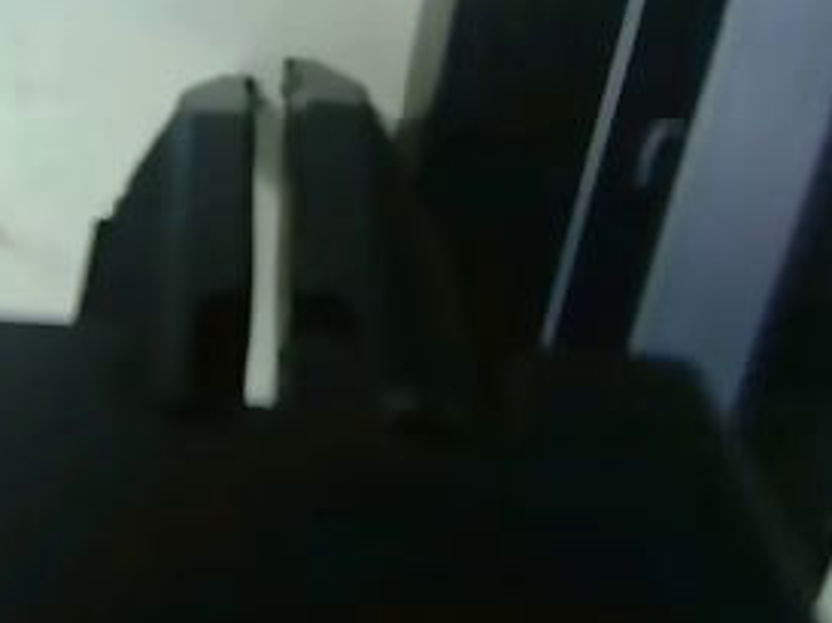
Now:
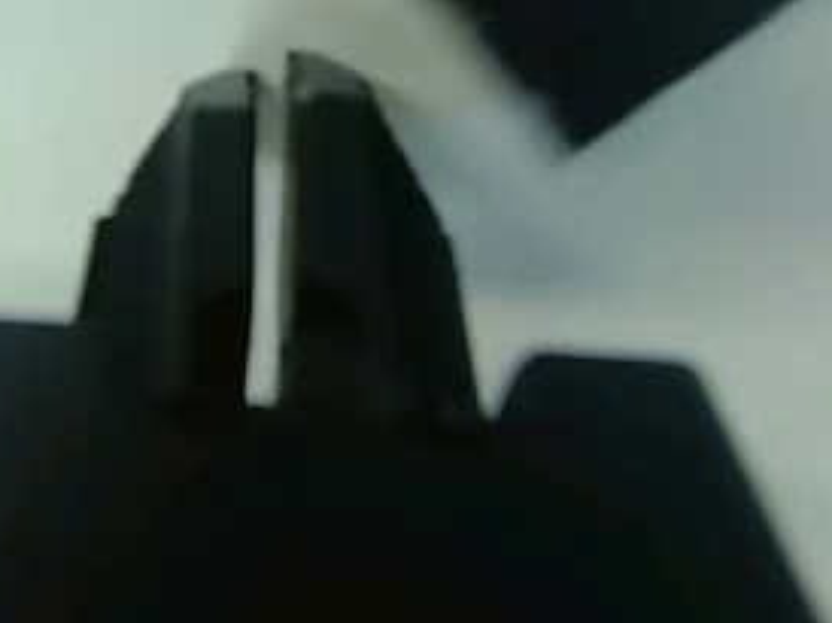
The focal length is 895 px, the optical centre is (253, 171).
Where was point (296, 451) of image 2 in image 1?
on the gripper
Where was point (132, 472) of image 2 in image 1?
on the gripper
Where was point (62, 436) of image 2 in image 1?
on the gripper
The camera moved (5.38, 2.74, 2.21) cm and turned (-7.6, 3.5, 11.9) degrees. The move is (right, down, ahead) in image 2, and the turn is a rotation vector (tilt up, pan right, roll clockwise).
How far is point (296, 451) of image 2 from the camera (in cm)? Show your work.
Match in image 1: it moves with the camera, so can't triangulate
Depth by eye ~ 5.1 cm
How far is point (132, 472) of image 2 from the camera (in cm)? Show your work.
Match in image 1: it moves with the camera, so can't triangulate
Depth by eye ~ 5.0 cm
